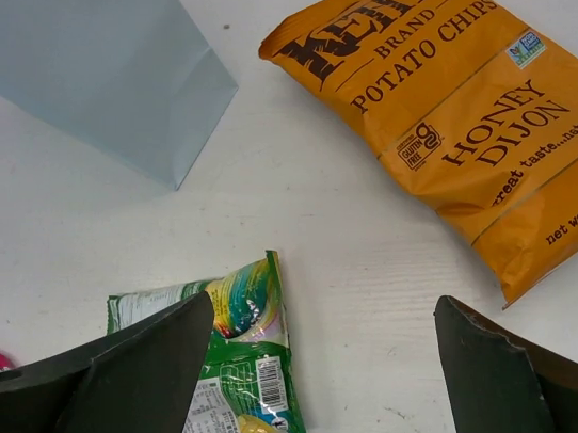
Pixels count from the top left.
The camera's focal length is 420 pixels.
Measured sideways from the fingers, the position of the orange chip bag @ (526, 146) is 12.1 centimeters right.
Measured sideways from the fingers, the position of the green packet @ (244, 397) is 5.8 centimeters left.
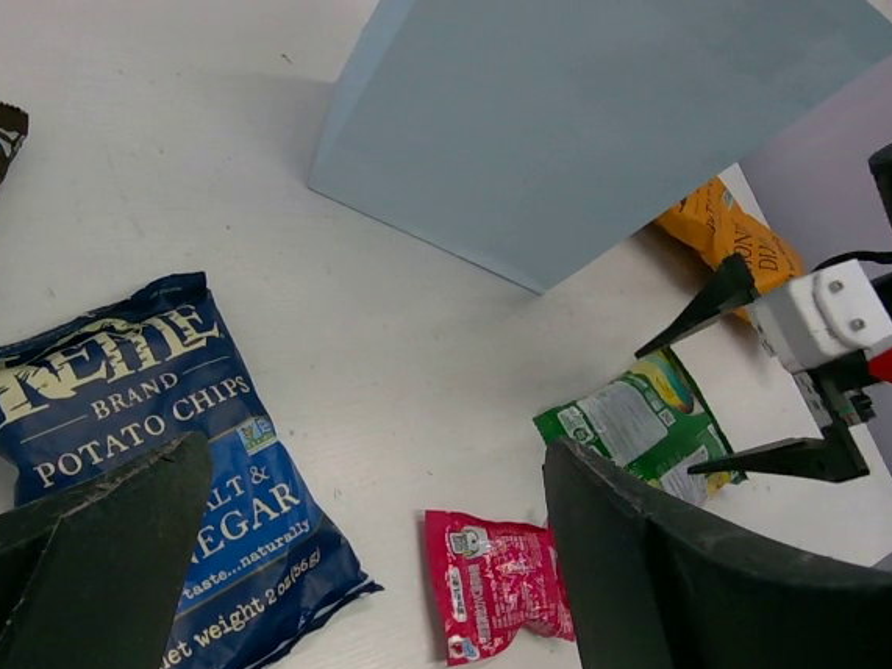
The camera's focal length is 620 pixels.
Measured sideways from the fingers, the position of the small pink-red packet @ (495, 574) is 6.6 centimeters right.
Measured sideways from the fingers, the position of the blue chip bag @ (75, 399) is 13.9 centimeters left.
